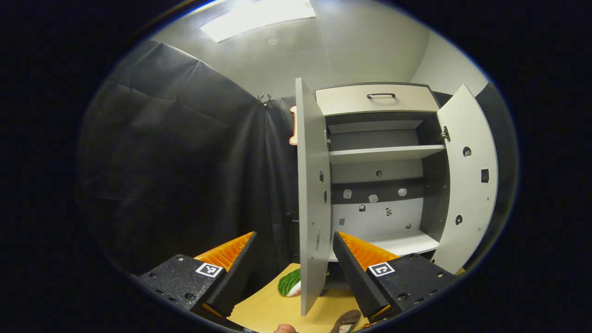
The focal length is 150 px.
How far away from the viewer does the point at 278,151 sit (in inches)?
37.05

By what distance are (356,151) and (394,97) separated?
1.032 ft

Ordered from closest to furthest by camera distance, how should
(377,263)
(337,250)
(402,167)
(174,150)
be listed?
1. (377,263)
2. (337,250)
3. (174,150)
4. (402,167)

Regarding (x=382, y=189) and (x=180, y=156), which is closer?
(x=180, y=156)

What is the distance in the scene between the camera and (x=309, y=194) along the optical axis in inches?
10.74

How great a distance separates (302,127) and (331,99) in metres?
0.35

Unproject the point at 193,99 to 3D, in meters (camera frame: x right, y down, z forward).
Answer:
(-0.436, -0.328, 0.453)

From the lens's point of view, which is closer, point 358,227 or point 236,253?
point 236,253

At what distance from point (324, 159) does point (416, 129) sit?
0.56 m

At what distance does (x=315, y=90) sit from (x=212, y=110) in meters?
0.48

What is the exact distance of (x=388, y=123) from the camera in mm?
534

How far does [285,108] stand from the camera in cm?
97.5

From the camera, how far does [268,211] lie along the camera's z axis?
33.29 inches

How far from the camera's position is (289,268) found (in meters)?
0.75

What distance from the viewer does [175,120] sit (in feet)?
1.28

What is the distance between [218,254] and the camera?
0.289ft

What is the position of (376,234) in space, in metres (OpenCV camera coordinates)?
(0.376, 0.358, 0.547)

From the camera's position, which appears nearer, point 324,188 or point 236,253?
point 236,253

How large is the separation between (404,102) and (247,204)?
34.77 inches

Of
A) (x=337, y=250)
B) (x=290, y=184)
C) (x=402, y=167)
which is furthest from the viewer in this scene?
(x=290, y=184)

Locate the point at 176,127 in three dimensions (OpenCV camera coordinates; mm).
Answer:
(-439, -165, 398)

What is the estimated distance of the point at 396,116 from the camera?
1.517 feet

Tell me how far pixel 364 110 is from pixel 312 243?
51.4 cm
